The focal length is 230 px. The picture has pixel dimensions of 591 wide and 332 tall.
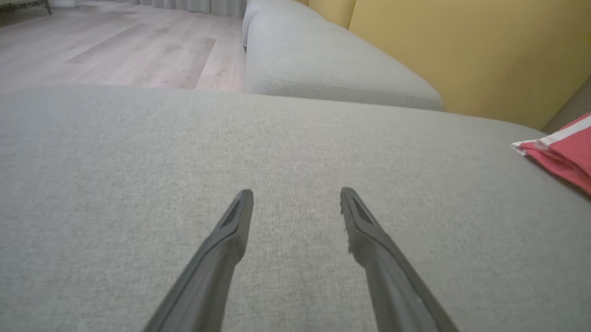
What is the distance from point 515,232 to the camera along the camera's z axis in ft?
0.634

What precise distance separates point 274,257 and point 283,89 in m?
0.471

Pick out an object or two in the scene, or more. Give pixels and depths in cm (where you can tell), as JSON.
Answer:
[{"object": "garment", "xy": [560, 151]}, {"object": "yellow backrest", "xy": [462, 50], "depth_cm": 64.6}]

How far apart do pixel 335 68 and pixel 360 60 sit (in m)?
0.133

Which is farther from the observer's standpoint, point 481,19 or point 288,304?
point 481,19

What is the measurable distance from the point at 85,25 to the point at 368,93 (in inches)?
97.13

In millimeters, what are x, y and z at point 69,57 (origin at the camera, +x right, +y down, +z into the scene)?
(-1304, -689, 1223)

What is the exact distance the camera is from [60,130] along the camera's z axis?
206mm

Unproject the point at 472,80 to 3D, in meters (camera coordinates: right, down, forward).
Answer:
(0.500, -0.271, 0.619)

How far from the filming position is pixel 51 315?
10.3 centimetres

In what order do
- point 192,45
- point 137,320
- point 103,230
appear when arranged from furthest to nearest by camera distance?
point 192,45 > point 103,230 > point 137,320

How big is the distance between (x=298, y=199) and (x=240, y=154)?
0.074m

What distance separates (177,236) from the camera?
5.65 inches

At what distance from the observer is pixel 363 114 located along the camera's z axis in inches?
13.15

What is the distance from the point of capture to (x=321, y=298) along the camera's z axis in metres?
0.131

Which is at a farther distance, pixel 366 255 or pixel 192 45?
pixel 192 45

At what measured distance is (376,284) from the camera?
69 millimetres

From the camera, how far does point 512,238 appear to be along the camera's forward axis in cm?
18.7
